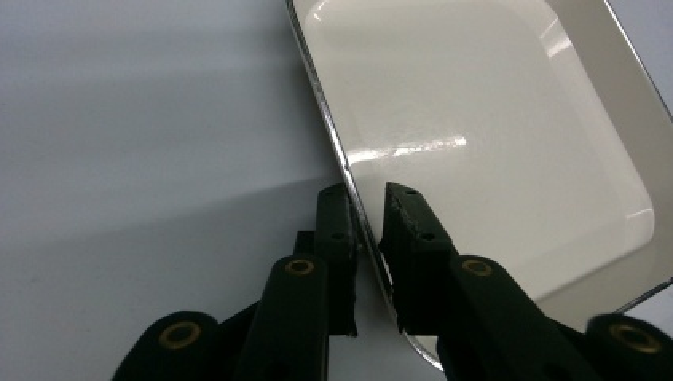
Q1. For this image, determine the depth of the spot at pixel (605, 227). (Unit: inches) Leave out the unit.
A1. 6.0

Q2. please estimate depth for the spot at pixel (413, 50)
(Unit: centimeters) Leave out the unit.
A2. 14.6

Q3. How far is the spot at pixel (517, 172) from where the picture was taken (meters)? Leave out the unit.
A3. 0.145

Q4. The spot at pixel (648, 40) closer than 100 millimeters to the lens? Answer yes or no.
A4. no

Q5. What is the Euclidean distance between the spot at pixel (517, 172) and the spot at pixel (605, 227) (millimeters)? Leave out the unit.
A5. 49

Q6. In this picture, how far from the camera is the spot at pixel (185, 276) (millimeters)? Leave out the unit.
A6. 102

